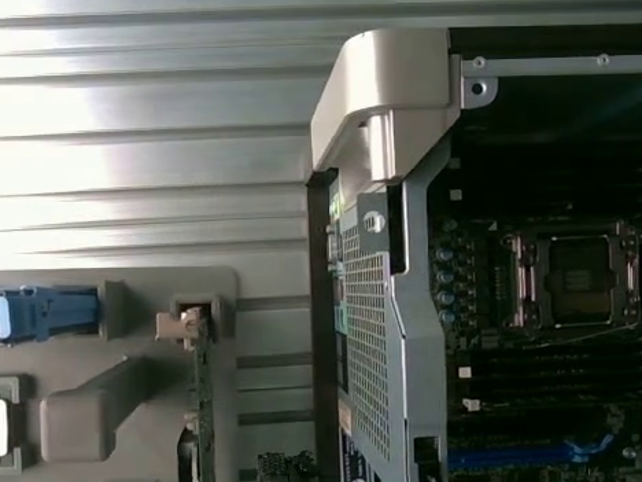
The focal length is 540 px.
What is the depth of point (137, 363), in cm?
35.2
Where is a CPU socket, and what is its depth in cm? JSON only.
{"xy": [575, 272], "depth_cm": 36.0}
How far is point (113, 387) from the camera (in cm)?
26.4
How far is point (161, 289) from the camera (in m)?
0.370
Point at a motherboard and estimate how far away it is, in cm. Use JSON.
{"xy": [567, 246], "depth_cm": 36.0}
